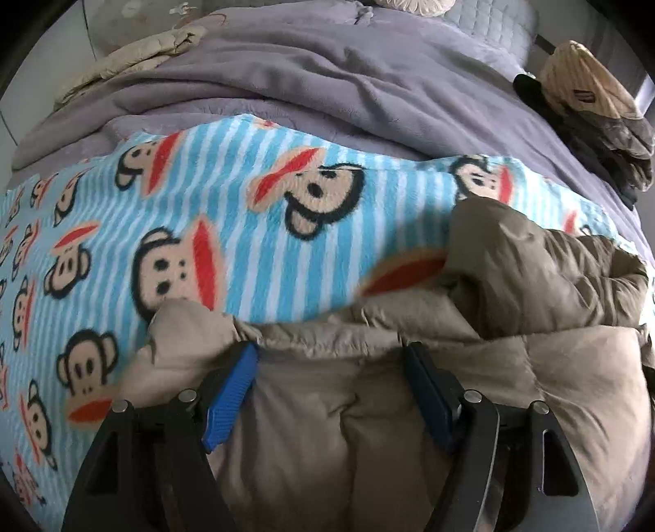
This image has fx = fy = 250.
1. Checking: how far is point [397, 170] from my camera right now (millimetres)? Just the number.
171
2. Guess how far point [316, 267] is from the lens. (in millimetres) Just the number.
144
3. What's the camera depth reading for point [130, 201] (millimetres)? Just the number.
147
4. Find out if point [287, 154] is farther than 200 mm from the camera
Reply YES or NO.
NO.
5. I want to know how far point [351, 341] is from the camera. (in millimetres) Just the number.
115
